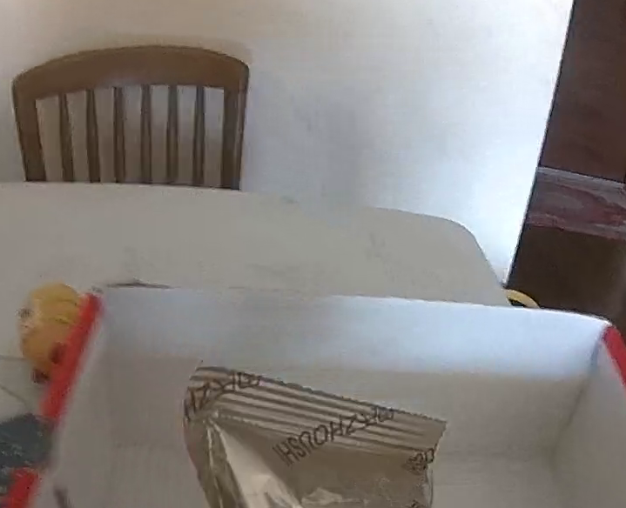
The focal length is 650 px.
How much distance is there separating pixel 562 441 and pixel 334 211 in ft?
1.17

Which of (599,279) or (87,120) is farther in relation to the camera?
(599,279)

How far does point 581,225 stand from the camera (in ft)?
8.30

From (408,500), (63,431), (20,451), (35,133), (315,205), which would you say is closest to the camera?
(408,500)

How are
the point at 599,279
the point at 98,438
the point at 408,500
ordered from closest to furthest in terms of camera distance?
1. the point at 408,500
2. the point at 98,438
3. the point at 599,279

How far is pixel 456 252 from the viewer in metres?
0.61

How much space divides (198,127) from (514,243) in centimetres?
72.8

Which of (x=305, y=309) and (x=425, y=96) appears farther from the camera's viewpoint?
(x=425, y=96)

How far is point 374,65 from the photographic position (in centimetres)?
125.0

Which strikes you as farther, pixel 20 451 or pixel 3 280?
pixel 3 280

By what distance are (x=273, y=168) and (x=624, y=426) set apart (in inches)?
44.23

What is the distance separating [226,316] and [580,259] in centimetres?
223.5

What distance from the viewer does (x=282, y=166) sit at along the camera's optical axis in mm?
1356

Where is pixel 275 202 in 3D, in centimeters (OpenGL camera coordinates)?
(-3.8, 5.4, -67.0)

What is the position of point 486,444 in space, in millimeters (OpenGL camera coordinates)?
(106, -113, -373)

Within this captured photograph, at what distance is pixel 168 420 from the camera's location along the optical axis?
0.36 meters

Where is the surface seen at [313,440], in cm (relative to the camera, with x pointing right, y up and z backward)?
(0.0, -4.2, -14.1)

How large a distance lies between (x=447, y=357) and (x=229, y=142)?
3.247 feet

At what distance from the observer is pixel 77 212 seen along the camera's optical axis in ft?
2.08

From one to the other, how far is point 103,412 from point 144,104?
40.70 inches

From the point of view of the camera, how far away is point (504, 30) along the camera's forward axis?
1.20m

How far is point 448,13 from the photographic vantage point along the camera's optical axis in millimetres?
1189

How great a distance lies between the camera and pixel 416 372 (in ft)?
1.14
